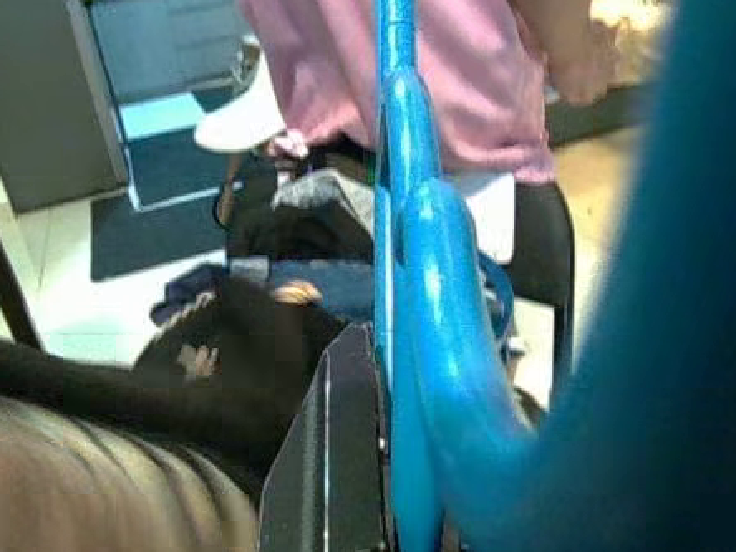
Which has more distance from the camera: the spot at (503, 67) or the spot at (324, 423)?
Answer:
the spot at (503, 67)
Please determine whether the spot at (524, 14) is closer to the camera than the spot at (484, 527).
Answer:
no
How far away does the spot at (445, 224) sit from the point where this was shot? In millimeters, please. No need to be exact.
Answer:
73 millimeters
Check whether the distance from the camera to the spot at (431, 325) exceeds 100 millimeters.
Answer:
no
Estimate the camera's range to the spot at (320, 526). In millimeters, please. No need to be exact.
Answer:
67 millimeters
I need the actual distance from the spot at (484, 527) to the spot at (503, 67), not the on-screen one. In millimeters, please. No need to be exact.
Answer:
662 millimeters
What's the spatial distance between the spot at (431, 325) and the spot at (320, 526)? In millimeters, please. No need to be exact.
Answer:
22 millimeters
